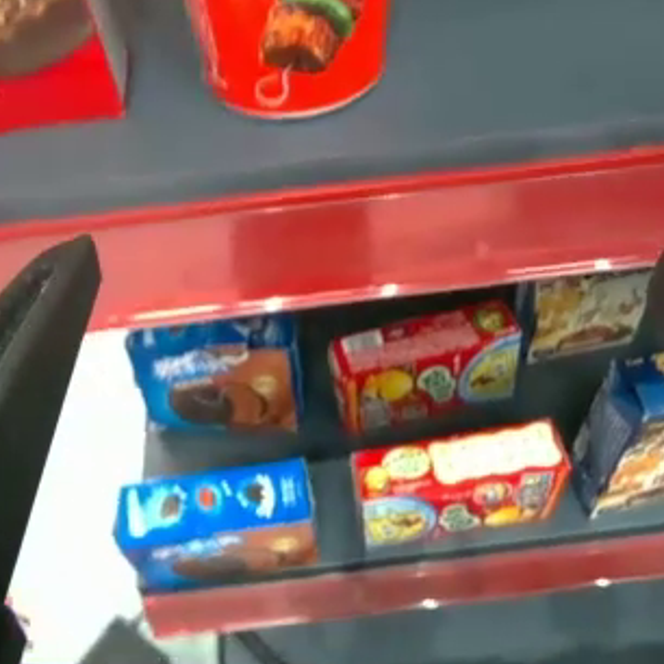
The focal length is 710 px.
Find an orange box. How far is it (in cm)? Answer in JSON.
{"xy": [463, 482], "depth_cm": 50.2}
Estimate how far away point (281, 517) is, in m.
0.48
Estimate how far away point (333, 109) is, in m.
0.24
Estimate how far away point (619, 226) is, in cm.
24.0
